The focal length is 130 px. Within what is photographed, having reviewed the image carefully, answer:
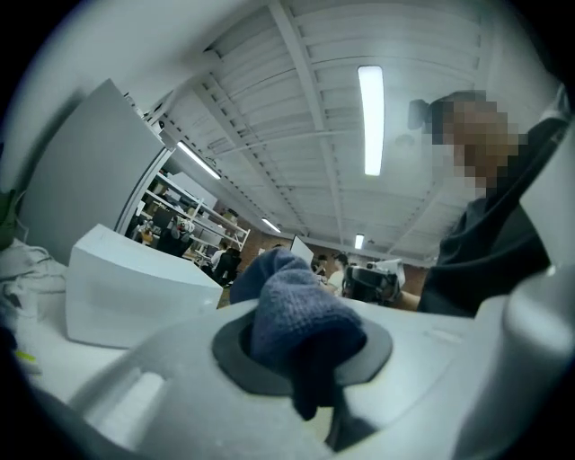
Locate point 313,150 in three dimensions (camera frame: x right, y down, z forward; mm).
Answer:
(320, -1164, 1835)

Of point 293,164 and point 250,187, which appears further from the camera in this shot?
point 250,187

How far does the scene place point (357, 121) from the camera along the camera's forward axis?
3.969 ft

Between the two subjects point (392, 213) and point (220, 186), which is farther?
point (220, 186)

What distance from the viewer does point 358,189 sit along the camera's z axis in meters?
2.223

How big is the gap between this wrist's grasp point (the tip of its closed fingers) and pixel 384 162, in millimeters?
2132

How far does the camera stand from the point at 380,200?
2248 millimetres

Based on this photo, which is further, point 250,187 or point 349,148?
point 250,187

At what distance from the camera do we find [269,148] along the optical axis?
6.698 feet

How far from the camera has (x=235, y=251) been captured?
2675 millimetres

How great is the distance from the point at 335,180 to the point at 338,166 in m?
0.215

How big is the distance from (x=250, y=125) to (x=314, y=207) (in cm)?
231.7

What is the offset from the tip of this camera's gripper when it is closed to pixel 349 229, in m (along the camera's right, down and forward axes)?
(1.661, -0.032, 3.651)

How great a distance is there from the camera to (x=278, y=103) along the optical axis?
128.9 cm

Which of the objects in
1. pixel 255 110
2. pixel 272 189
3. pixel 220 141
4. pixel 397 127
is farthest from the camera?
pixel 272 189

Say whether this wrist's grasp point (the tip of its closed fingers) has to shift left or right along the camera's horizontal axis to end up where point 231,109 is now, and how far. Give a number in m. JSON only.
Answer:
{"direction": "left", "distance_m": 0.865}

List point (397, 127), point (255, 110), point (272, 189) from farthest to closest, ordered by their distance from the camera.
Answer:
point (272, 189)
point (255, 110)
point (397, 127)

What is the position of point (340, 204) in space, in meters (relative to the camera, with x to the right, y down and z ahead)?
(1.070, -0.530, 2.816)

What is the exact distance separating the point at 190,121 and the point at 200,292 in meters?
3.031

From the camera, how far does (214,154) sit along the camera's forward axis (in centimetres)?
256.2

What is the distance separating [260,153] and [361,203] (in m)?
2.153

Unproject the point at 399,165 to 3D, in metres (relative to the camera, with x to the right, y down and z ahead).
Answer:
(1.470, -0.862, 1.464)

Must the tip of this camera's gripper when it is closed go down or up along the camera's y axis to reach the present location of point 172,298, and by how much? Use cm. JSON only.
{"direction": "down", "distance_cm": 14.2}

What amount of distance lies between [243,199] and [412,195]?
13.687ft

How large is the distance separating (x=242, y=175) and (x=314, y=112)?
235.1cm

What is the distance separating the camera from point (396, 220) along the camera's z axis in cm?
254.3

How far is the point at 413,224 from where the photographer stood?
6.973ft
